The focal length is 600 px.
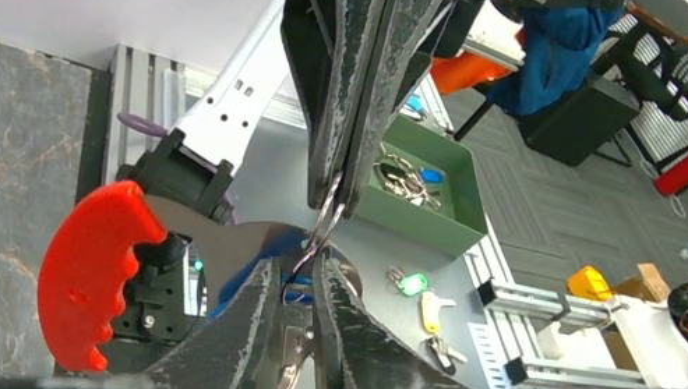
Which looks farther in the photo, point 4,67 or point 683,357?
point 683,357

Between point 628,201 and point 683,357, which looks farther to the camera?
point 628,201

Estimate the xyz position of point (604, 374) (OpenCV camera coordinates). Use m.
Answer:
(0.348, 0.242, 0.829)

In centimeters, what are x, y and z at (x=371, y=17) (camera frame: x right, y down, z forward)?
(0.6, -4.3, 14.6)

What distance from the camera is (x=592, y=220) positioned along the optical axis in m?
3.037

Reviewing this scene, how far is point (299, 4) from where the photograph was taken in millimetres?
192

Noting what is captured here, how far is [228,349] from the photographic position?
88mm

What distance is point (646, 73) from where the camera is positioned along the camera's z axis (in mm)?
3490

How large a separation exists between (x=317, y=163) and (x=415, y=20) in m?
0.042

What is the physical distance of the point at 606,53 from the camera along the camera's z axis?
348.5 cm

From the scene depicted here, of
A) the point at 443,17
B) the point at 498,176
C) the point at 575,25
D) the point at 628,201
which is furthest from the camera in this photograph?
the point at 628,201

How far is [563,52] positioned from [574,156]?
6.066ft

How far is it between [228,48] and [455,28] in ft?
2.103

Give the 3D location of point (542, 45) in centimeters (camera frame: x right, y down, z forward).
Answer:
(49.3, -37.4, 154.3)

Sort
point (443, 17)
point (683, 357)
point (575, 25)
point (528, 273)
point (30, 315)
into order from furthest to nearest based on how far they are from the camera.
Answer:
point (528, 273) → point (575, 25) → point (683, 357) → point (30, 315) → point (443, 17)

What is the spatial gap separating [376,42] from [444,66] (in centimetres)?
140.5

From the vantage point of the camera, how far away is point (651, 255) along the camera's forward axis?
314.7cm

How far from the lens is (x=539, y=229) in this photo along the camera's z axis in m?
2.688

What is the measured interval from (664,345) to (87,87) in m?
0.846

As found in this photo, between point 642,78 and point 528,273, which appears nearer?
point 528,273

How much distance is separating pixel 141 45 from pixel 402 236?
1.393 feet

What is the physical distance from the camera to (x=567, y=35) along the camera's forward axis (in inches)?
57.06

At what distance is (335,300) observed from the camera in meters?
0.111
